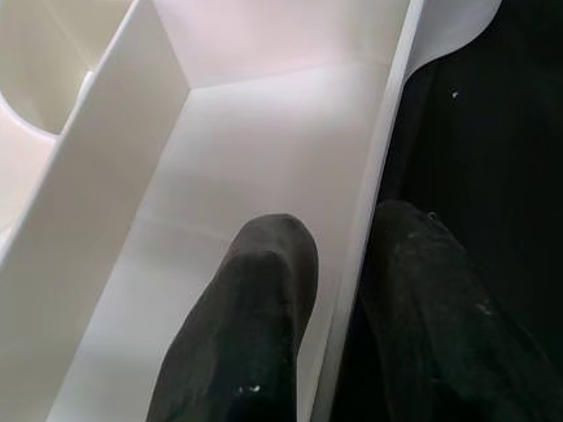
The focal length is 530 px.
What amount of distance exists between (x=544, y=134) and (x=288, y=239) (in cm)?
8.8

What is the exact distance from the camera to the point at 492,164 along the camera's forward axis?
5.17 inches

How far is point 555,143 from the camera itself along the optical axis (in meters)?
0.13

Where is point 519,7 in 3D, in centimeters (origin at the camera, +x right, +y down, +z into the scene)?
(6.9, -5.9, 15.0)

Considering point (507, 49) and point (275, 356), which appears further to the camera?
point (507, 49)

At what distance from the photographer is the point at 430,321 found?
0.06 metres

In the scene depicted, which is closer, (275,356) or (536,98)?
(275,356)

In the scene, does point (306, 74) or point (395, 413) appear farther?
point (306, 74)

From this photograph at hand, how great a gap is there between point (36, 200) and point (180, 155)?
0.167 ft

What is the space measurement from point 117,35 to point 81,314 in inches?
2.78

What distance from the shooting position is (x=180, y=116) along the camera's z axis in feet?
0.53

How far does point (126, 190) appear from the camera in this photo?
14.4 cm

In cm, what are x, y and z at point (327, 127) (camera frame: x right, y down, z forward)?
(1.3, -2.4, 14.8)

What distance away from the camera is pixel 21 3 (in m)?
0.15

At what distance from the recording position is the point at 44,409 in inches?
4.92

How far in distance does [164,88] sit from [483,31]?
0.09 meters

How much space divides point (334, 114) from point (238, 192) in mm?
35

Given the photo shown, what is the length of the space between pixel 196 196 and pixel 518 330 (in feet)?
0.33

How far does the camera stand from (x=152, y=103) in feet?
0.49

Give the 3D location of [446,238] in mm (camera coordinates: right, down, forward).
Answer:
(24, 4, 77)

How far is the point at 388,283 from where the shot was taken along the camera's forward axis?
76 mm
